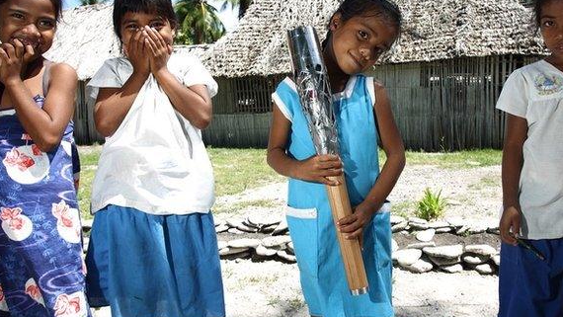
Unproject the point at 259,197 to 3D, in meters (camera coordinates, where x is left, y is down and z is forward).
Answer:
(0.25, 0.47, 6.39)

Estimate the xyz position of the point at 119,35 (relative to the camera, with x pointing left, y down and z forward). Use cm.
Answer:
(62, -48, 217)

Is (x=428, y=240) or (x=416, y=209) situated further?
(x=416, y=209)

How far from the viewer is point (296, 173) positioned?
174 cm

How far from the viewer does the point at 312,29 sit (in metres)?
1.73

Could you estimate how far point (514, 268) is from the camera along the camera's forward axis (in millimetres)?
1833

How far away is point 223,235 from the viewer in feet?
15.0

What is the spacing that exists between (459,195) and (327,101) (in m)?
4.59

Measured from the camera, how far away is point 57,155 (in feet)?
6.58

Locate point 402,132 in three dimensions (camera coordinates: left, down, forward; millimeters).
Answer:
(-2562, -545, 10725)

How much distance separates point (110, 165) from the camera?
2.05 meters

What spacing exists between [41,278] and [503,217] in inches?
65.6

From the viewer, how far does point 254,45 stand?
1312cm

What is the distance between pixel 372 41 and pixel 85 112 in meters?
15.5

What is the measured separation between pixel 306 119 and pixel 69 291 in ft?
3.44

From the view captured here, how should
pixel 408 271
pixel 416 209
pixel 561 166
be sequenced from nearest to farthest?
1. pixel 561 166
2. pixel 408 271
3. pixel 416 209

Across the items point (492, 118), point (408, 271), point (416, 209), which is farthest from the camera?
point (492, 118)

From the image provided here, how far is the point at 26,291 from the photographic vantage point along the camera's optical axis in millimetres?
1973

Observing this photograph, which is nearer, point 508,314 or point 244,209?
point 508,314

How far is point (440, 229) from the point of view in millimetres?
3962

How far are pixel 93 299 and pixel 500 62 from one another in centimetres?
948

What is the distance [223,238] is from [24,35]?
2754 mm

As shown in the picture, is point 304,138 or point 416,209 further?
point 416,209
